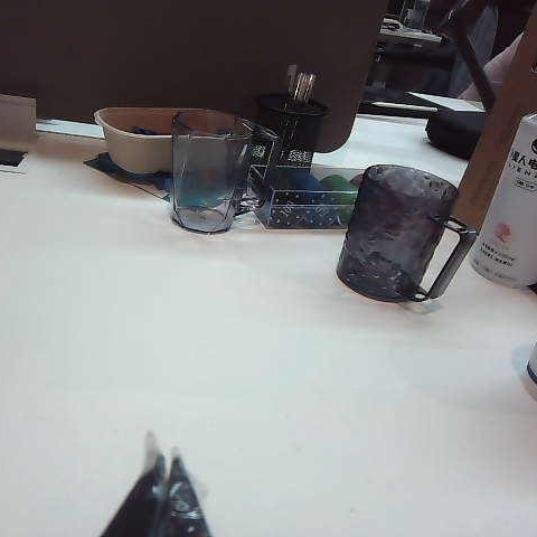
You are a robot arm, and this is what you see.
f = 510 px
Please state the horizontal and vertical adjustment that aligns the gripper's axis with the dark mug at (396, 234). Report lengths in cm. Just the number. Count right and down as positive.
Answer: (+14.7, +10.6)
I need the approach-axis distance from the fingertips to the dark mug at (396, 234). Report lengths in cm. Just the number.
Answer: 29.6
